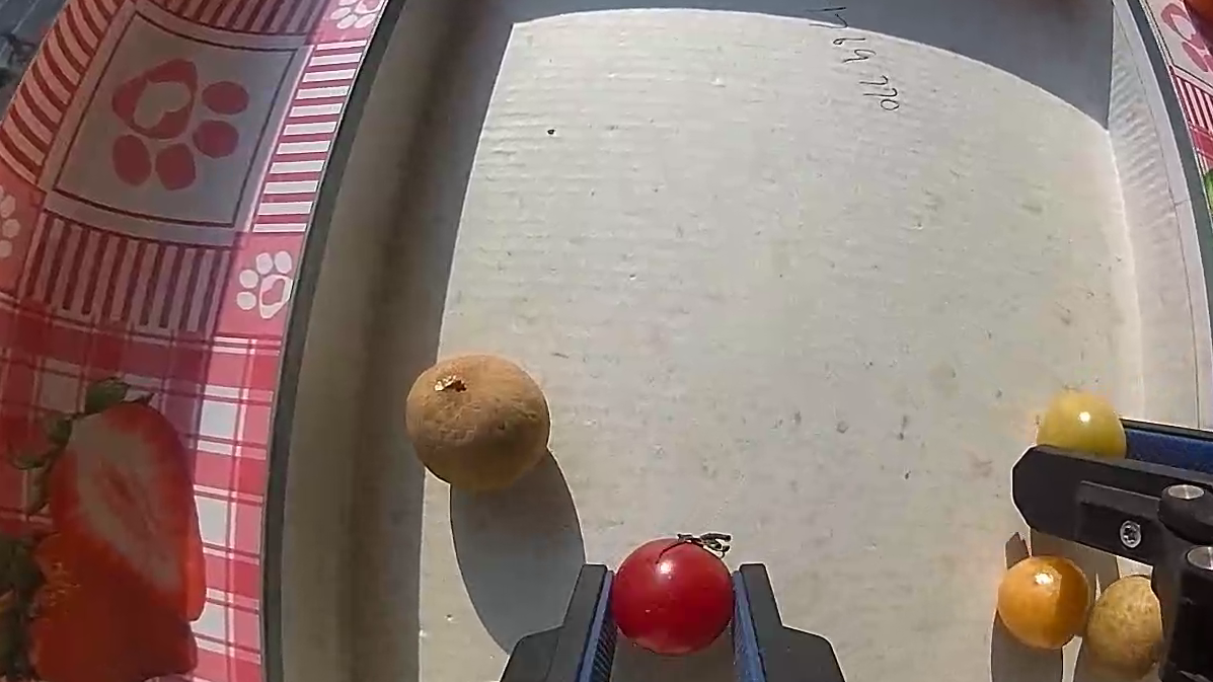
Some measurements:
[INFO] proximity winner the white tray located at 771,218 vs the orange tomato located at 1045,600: the orange tomato
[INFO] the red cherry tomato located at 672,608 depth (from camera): 104 mm
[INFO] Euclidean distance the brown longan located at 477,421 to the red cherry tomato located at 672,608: 46 mm
